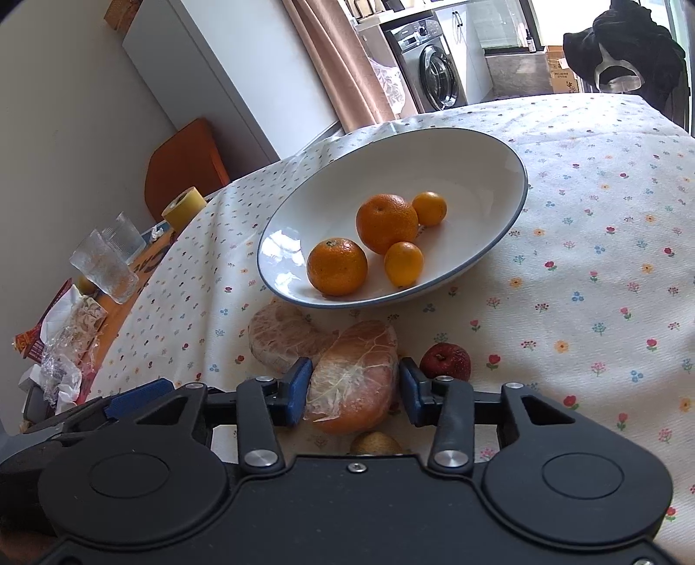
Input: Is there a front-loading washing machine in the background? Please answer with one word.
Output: Yes
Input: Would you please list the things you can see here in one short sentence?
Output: I can see a black gripper, a white bowl, orange fruits, plastic-wrapped items, a dark red fruit, a floral tablecloth, clear cups, a roll of tape, a curtain and a washing machine.
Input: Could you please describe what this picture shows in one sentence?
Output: A black gripper is at a plastic-wrapped, pale orange item on a table with a floral tablecloth, near a white bowl of orange fruits, with household furniture and appliances in the background.
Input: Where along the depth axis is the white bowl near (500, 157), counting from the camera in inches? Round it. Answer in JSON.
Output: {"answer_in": 8}
